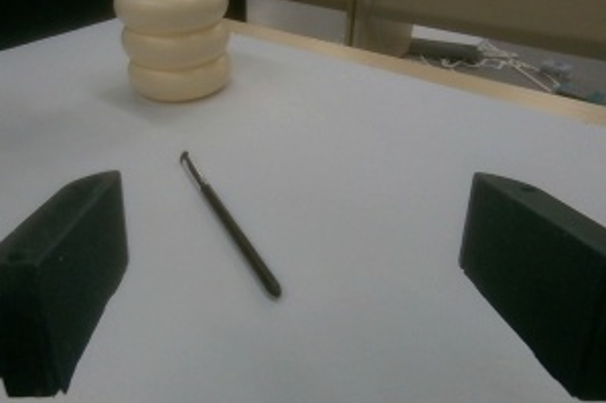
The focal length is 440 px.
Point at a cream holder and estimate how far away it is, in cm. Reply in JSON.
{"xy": [171, 7], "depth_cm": 36.8}
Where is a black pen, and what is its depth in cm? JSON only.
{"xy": [246, 248], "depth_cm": 25.2}
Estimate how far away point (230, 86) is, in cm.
44.9
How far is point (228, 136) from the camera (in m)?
0.365
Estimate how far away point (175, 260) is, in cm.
25.2
